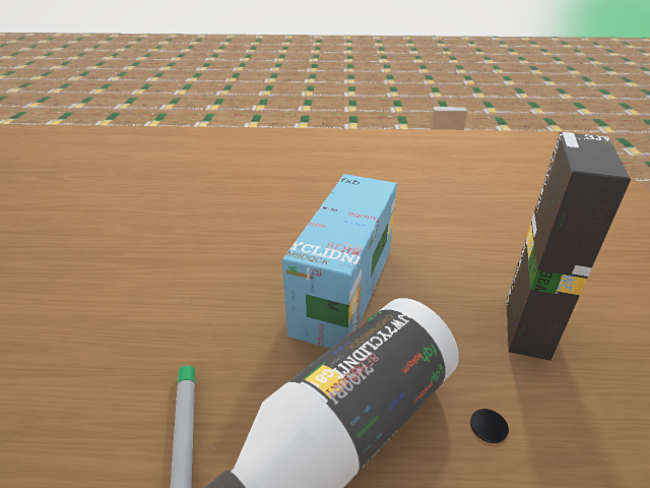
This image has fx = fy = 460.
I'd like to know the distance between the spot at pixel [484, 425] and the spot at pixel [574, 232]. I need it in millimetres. 128
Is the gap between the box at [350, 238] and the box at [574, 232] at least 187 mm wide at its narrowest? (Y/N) N
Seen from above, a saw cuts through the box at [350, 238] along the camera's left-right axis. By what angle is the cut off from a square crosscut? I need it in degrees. 20
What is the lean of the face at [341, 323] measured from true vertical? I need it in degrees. 0
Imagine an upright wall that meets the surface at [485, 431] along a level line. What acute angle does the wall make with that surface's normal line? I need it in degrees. 1
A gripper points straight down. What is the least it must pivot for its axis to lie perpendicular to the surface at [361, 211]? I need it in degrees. 0
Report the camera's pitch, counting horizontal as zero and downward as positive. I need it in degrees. 36
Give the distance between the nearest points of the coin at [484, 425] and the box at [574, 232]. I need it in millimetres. 55
